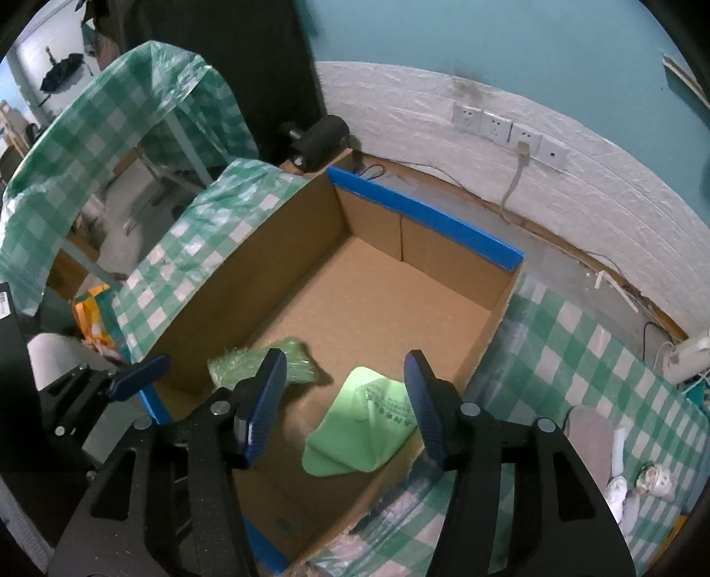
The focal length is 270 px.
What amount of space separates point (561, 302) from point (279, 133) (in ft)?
3.013

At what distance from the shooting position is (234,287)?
0.891 feet

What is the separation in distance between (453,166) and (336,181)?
2.167 ft

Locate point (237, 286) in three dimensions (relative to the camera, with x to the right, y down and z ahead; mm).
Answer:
(-111, -1, 274)

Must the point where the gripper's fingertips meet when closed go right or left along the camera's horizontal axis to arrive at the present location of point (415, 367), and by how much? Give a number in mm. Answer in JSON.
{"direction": "right", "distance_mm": 28}

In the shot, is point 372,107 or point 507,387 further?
point 372,107

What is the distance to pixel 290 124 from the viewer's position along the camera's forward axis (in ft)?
2.663

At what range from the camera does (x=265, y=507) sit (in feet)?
0.579

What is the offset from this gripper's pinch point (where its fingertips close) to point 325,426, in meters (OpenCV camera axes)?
(-0.019, 0.104, 0.124)

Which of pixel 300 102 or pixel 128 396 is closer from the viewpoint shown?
pixel 128 396

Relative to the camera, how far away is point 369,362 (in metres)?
0.285

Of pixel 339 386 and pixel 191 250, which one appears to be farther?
pixel 191 250

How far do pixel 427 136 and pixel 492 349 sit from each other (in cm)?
74.1

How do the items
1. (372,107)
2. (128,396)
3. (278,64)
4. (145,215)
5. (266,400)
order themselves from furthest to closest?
(145,215) → (372,107) → (278,64) → (128,396) → (266,400)

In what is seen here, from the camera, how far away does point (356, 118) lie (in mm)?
853

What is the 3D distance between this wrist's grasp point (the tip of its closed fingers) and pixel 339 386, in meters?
0.164

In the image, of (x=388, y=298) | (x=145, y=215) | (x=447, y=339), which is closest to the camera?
(x=447, y=339)

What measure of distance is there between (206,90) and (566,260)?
1.068 m

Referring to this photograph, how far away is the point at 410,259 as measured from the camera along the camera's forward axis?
0.321 m

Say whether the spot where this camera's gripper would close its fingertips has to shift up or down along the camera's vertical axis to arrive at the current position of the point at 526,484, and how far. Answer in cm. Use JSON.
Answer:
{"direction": "down", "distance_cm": 2.0}

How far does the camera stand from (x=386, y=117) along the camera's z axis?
2.549 ft

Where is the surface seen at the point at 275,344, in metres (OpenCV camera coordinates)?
(-0.077, 0.066, 0.306)

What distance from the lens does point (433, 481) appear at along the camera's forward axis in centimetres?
20.2

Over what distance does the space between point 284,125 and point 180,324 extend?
0.819 m

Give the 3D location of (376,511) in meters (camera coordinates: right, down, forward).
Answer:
(0.032, 0.217, 0.198)

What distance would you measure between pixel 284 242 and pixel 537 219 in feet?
2.641

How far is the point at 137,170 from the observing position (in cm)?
159.5
